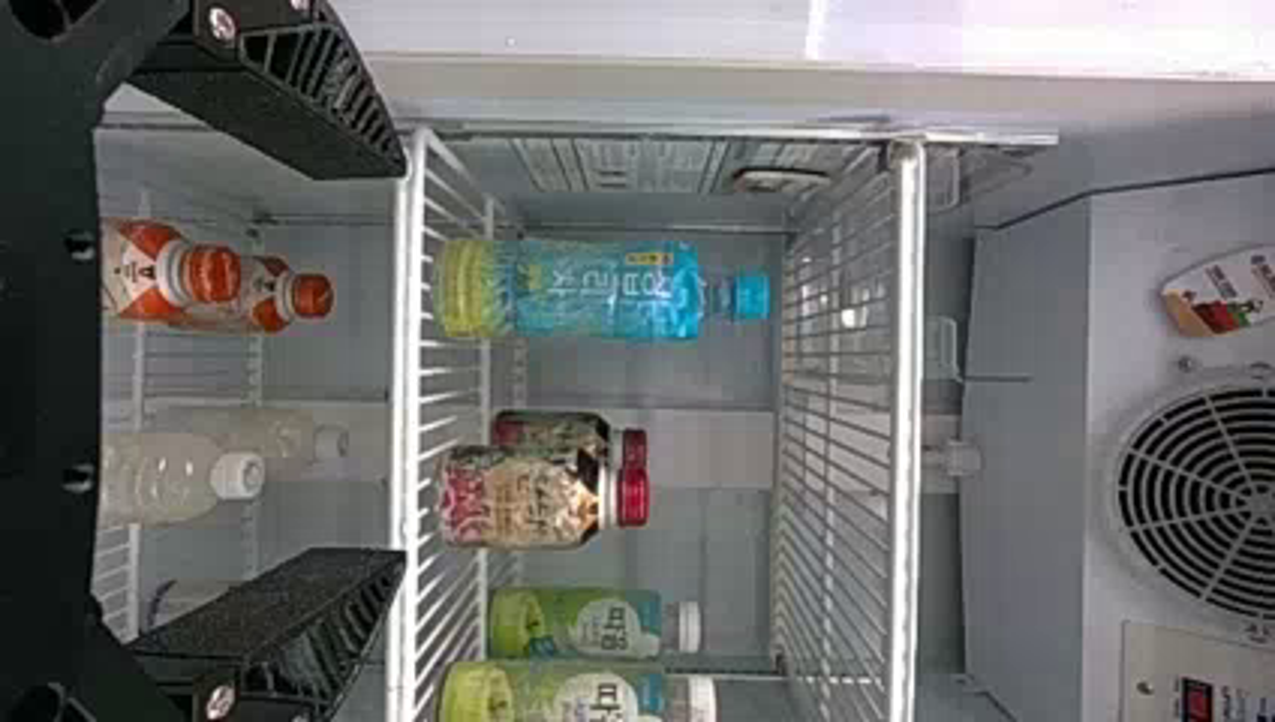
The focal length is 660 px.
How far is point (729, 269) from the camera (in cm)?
70.2
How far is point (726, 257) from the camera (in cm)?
70.1
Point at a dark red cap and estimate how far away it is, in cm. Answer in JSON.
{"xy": [635, 482], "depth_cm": 41.2}
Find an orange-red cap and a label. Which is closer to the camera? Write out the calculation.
Orange-red cap: pixel (215, 275), depth ≈ 42.1 cm
Label: pixel (551, 624), depth ≈ 52.8 cm
Depths: 42.1 < 52.8
Closer: orange-red cap
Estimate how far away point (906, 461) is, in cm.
36.2
